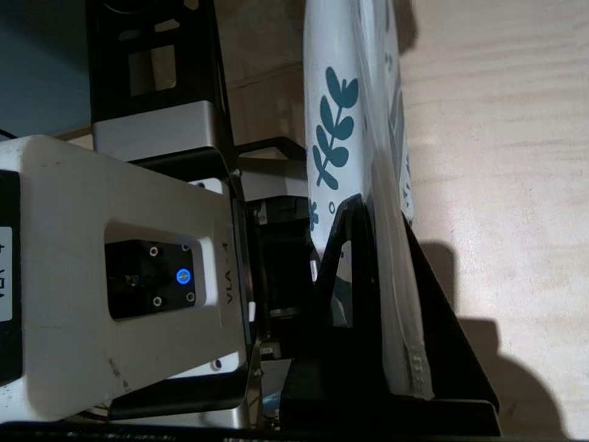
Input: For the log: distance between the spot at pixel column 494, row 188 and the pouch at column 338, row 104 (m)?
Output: 0.162 meters.
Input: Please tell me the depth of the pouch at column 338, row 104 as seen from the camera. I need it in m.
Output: 0.125 meters.
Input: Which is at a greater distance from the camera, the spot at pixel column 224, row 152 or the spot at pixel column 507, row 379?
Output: The spot at pixel column 224, row 152.
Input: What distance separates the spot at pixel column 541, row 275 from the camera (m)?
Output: 0.225 meters.
